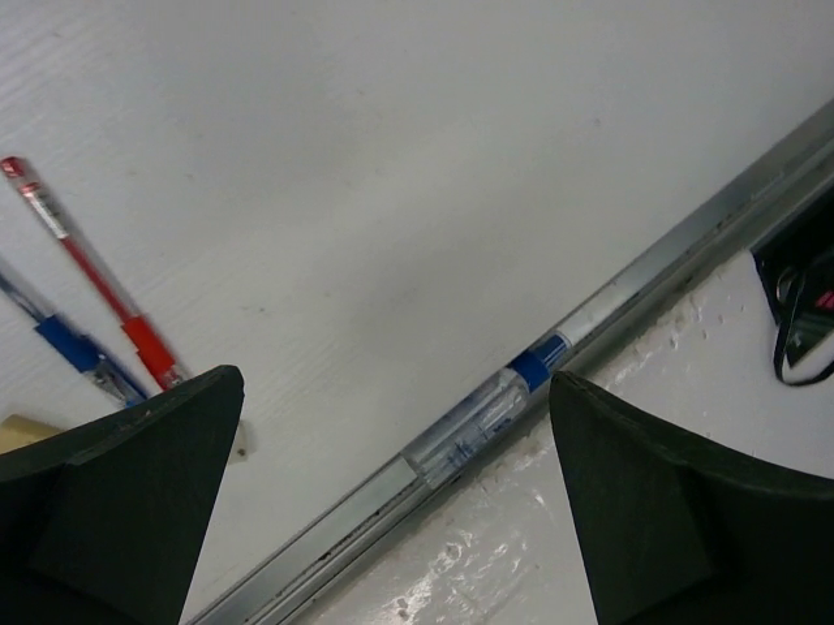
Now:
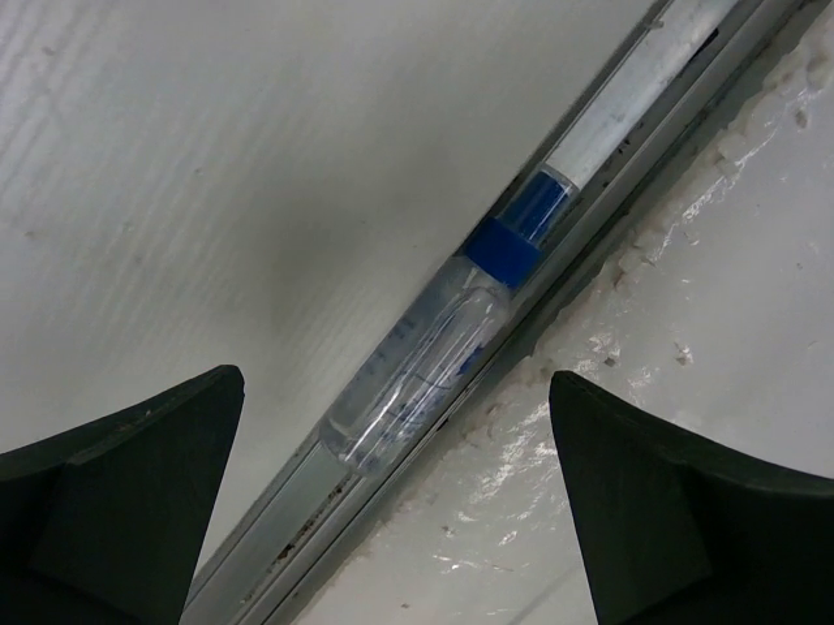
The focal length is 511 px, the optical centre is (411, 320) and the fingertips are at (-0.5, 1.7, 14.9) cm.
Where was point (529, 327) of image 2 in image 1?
[530, 418]
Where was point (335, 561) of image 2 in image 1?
[355, 574]
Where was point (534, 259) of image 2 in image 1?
[545, 375]
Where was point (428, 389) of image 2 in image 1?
[478, 436]
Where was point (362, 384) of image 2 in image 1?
[441, 425]
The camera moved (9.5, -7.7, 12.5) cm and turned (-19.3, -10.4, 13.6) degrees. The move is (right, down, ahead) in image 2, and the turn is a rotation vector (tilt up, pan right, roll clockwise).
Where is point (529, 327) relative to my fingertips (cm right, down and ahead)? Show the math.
In image 1: (530, 418)
Lens distortion: small
Without the rotation = (530, 418) rotated by (19.3, 10.4, -13.6) degrees = (634, 201)
Parallax in y = 201 − 327 = -126 px
Pixels from centre = 201 − 320 = -119 px
Depth = (focal length × move down − pixels from centre × move ahead) ÷ parallax = (511 × (-7.7) − (-119) × 12.5) ÷ (-126) = (-3934.7 − (-1487.5)) ÷ (-126) = -2447.2 ÷ (-126) = 19.4 cm
Right of the camera = (x − centre x) × depth ÷ focal length = (529 − 411) × 19.4 ÷ 511 = 4.5 cm
Down from the camera = (y − centre y) × depth ÷ focal length = (327 − 320) × 19.4 ÷ 511 = 0.3 cm
From the fingertips = (right, down, depth) − fingertips = (4.5, 0.3, 19.4) − (-0.5, 1.7, 14.9) = (5.0, -1.4, 4.5) cm
Between the fingers? no
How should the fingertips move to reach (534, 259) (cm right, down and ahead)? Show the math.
In image 1: (545, 375)
Lens distortion: small
Without the rotation = (545, 375) rotated by (19.3, 10.4, -13.6) degrees = (645, 150)
Parallax in x = 645 − 534 = 111 px
Pixels from centre = 645 − 411 = 234 px
Depth = (focal length × move right − pixels from centre × move ahead) ÷ parallax = (511 × 9.5 − 234 × 12.5) ÷ 111 = (4854.5 − 2925) ÷ 111 = 1929.5 ÷ 111 = 17.4 cm
Right of the camera = (x − centre x) × depth ÷ focal length = (534 − 411) × 17.4 ÷ 511 = 4.2 cm
Down from the camera = (y − centre y) × depth ÷ focal length = (259 − 320) × 17.4 ÷ 511 = -2.1 cm
From the fingertips = (right, down, depth) − fingertips = (4.2, -2.1, 17.4) − (-0.5, 1.7, 14.9) = (4.7, -3.8, 2.5) cm
Between the fingers? no
